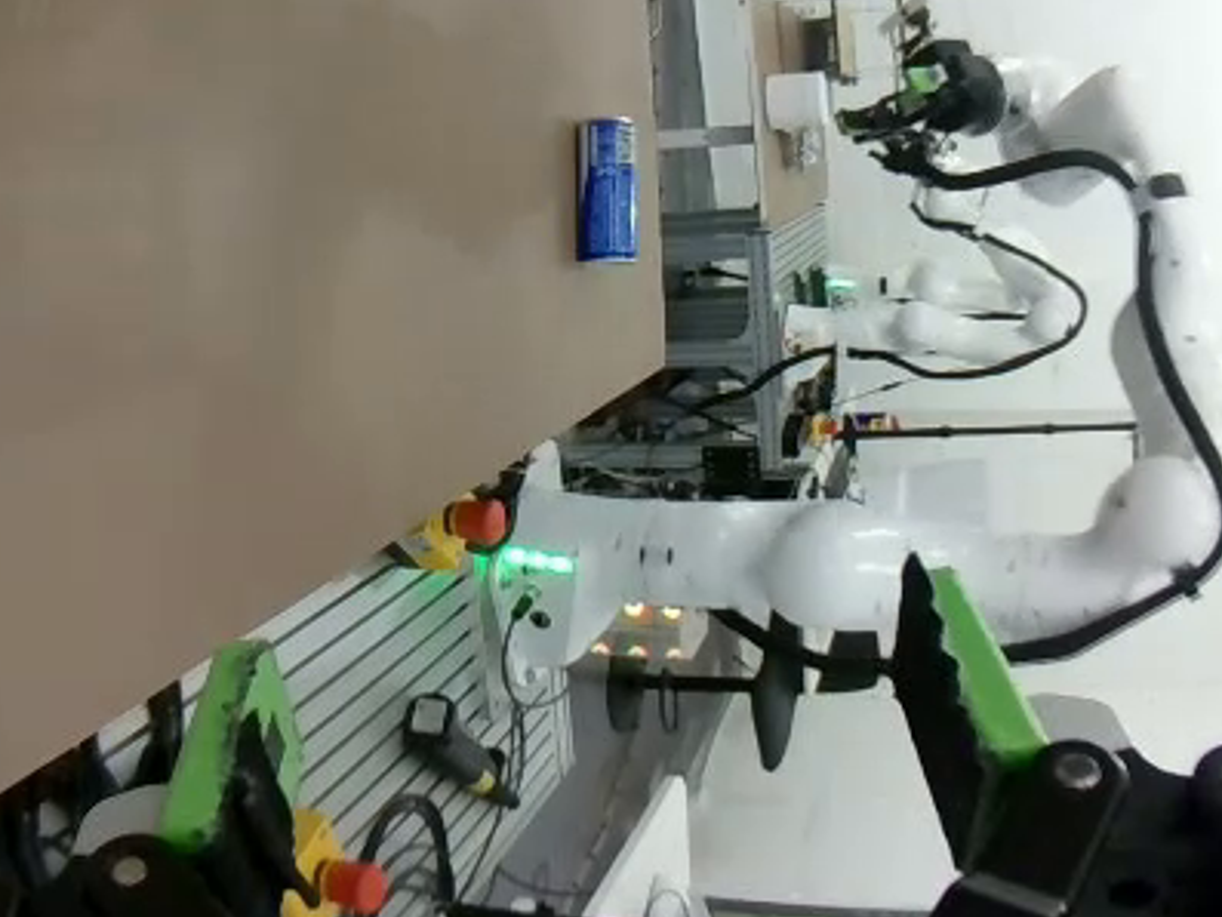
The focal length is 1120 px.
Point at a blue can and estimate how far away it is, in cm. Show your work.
Pixel: (607, 143)
Opposite edges: (609, 118), (609, 260)
Size in the image = 260 − 118 = 142 px
Real size ≈ 13.3 cm
Distance from the camera = focal length × real size / size in the image = 1120 × 13.3 / 142 = 104.9 cm
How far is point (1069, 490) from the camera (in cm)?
396.0
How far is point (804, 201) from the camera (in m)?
3.064
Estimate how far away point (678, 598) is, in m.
1.113
